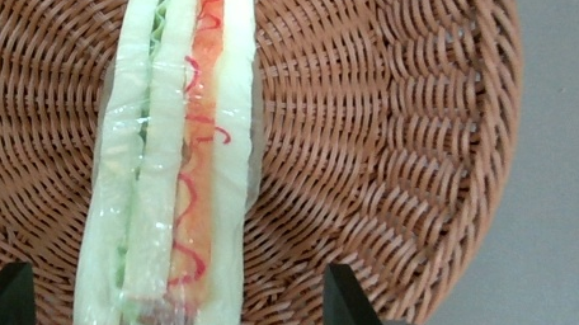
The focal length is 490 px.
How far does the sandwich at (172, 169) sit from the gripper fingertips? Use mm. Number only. 37
